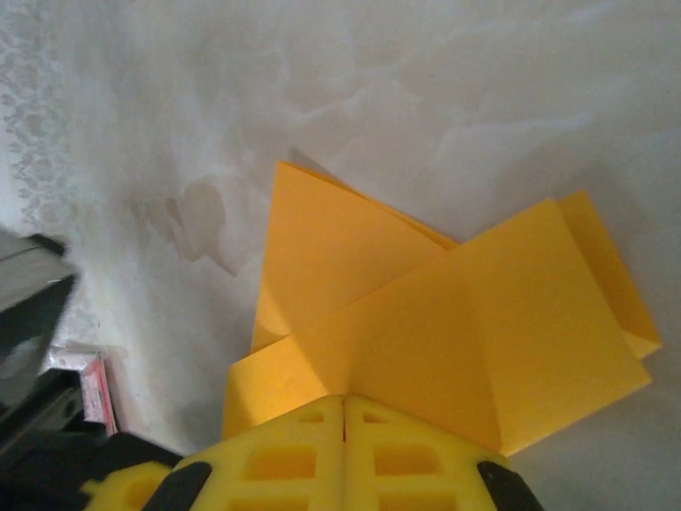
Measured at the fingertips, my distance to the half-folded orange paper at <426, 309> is 0.04 m.
